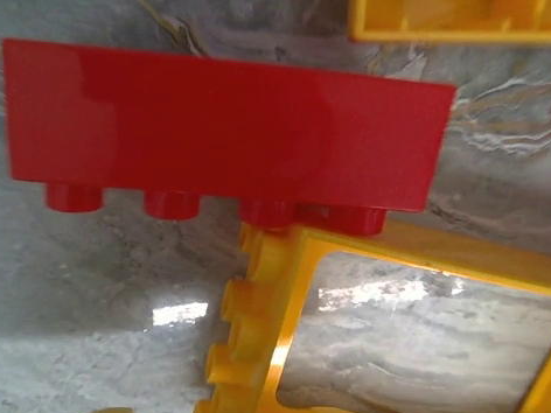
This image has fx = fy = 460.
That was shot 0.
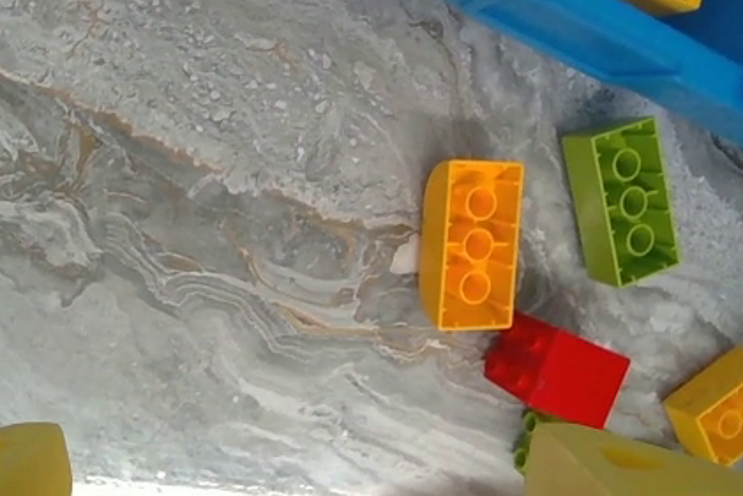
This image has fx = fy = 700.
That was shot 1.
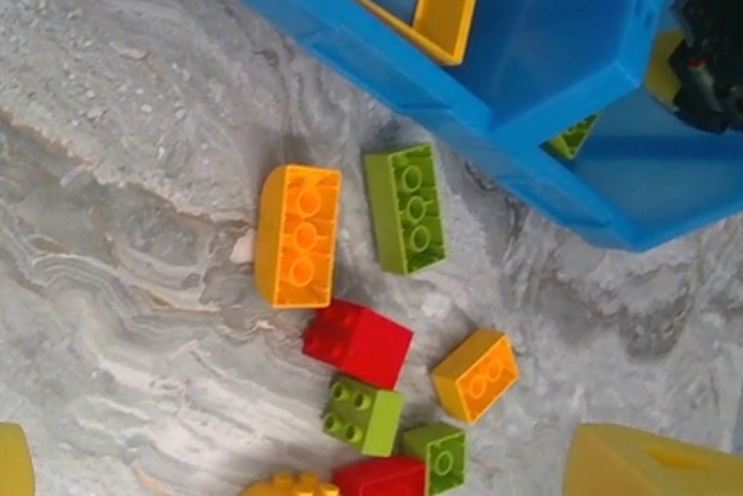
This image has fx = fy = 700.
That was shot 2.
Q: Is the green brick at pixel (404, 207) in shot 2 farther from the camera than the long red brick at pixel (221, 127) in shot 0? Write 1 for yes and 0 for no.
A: 1
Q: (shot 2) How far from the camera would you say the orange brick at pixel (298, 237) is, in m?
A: About 0.32 meters
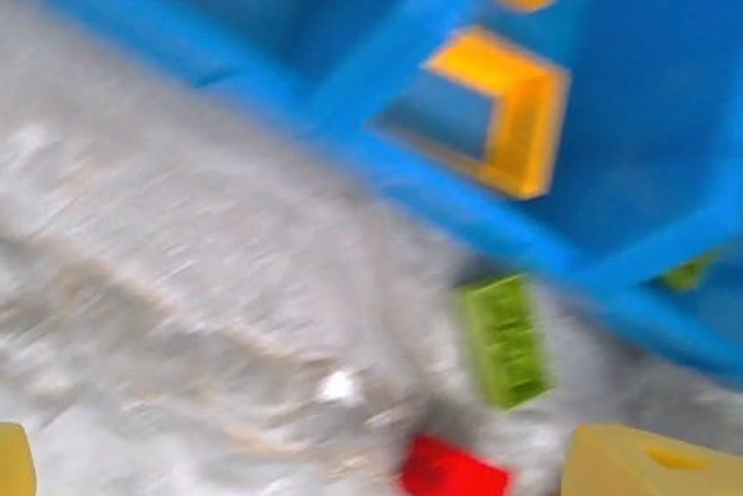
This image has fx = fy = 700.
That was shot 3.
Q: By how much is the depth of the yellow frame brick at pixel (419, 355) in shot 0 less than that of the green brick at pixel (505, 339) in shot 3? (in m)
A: 0.23 meters
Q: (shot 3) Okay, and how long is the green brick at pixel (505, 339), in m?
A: About 0.07 meters
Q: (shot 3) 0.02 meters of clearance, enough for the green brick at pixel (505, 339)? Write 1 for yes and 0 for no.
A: 0
